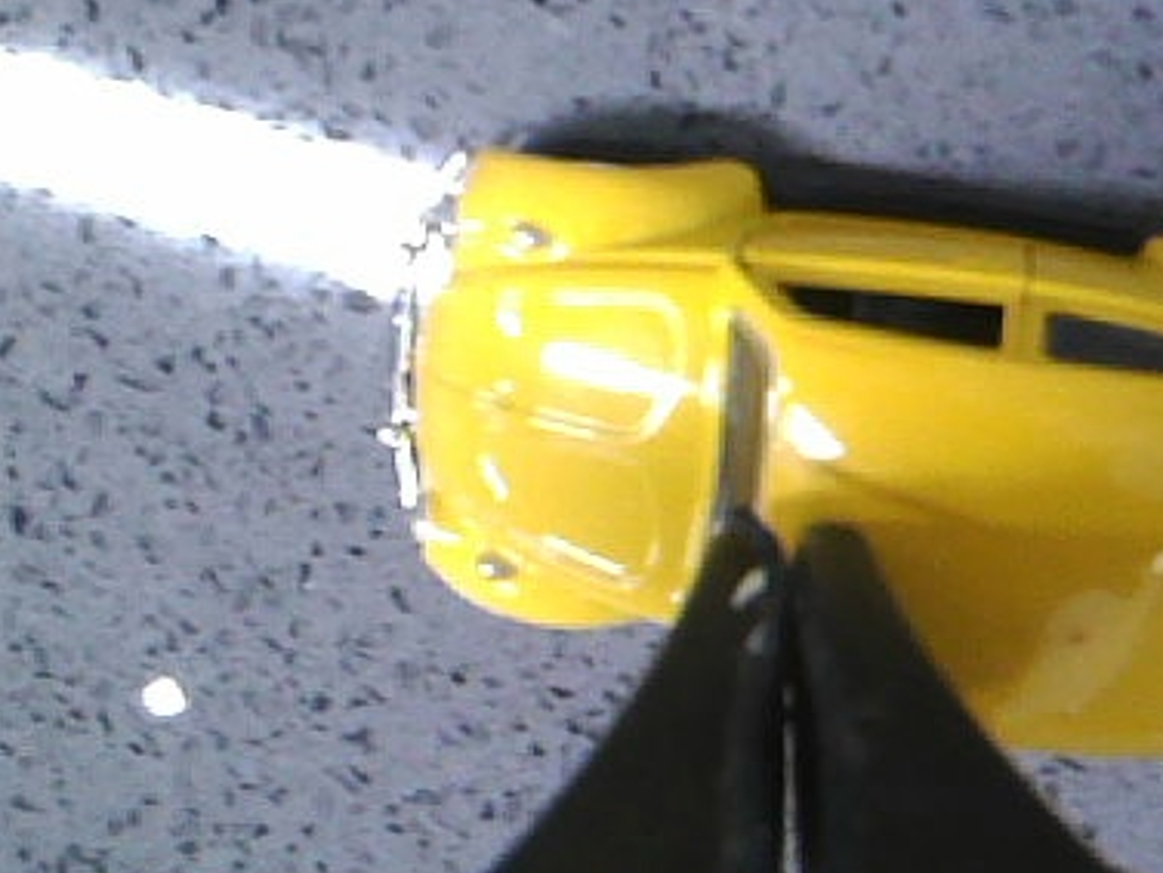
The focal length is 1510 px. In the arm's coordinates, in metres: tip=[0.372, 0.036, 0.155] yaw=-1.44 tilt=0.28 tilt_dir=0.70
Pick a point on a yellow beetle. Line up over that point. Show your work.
Yellow beetle: pixel (973, 488)
Where the gripper would land: (868, 468)
Error right in the picture ≈ 0.012 m
Error up in the picture ≈ 0.010 m
Picture right, in the arm's axes = (cos(yaw), sin(yaw)) = (cos(-1.44), sin(-1.44)) = (0.130, -0.991)
Picture up, in the arm's axes = (-sin(yaw), cos(yaw)) = (0.991, 0.130)
Move = error right * picture right + error up * picture up = 0.012 * (0.130, -0.991) + 0.010 * (0.991, 0.130) = (0.011, -0.011) m
New position = tip + move = (0.372, 0.036) + (0.011, -0.011) = (0.383, 0.025) m
Length of the move = sqrt(0.011^2 + (-0.011)^2) = 0.016 m
Lined up before the move (within 0.02 m)? 0.016 < 0.02, so yes
